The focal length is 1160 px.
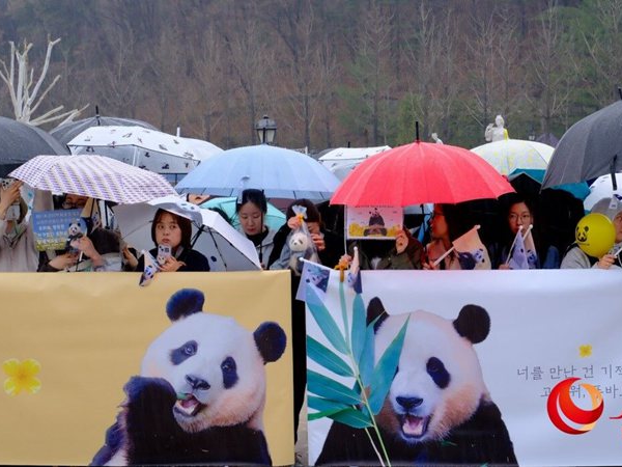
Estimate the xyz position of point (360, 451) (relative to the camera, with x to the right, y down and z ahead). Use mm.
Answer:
(268, 1185, 6286)

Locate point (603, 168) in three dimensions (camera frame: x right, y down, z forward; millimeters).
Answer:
(1615, -357, 6366)

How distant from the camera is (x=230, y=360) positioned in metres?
6.31

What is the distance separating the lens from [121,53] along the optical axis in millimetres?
58477

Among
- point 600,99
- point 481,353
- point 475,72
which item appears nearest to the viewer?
point 481,353

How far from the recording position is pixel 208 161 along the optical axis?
8894 millimetres

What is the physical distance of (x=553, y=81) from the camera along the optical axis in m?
40.6

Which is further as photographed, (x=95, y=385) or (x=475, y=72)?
(x=475, y=72)

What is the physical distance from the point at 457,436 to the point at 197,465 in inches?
55.9

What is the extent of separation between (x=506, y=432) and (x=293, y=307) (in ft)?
4.43

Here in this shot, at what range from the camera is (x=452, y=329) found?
623 centimetres

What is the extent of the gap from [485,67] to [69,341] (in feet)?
122

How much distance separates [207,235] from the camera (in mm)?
7291

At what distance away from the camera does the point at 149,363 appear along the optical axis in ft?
20.6

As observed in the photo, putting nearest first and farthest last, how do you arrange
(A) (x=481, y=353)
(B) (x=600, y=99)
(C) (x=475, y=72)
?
1. (A) (x=481, y=353)
2. (B) (x=600, y=99)
3. (C) (x=475, y=72)

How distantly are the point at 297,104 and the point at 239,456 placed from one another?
43.7 m

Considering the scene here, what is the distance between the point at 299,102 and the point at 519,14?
2273 cm

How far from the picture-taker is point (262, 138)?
17.5 metres

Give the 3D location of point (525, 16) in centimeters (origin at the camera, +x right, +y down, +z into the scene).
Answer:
(1243, -1262, 6709)

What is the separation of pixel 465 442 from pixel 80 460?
2.09 m

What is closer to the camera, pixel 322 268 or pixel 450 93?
pixel 322 268

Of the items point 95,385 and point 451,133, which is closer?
point 95,385

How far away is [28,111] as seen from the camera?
30038mm
